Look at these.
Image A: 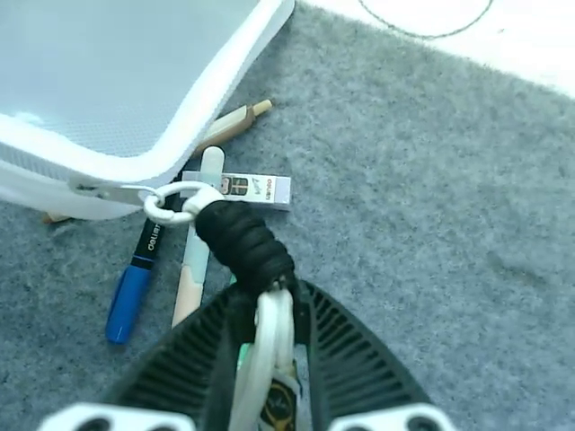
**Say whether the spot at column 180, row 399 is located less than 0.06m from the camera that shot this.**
No

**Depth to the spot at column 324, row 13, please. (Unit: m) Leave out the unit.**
0.267

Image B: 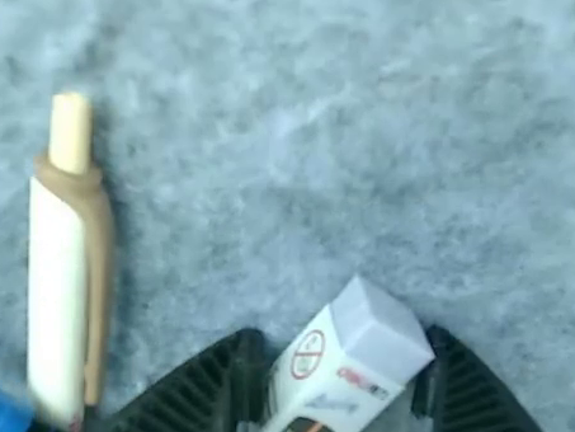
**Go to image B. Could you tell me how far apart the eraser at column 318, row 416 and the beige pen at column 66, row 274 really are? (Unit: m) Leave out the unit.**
0.050

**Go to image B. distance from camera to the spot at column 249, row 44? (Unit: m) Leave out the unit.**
0.092

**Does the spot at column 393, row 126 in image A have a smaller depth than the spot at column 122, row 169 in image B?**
No

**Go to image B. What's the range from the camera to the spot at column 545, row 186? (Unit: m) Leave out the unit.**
0.105

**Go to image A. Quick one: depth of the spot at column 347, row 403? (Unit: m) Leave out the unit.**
0.080

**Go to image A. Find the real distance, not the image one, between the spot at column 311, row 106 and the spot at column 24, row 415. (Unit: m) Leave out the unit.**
0.228

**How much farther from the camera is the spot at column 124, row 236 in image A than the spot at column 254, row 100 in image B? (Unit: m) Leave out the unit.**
0.131

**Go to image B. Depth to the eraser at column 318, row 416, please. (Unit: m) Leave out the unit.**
0.101

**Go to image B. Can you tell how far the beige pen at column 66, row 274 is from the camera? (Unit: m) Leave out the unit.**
0.098

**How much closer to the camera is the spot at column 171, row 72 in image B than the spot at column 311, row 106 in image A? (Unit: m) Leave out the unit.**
0.155

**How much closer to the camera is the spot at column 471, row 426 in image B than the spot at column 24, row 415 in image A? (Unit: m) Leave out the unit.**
0.112

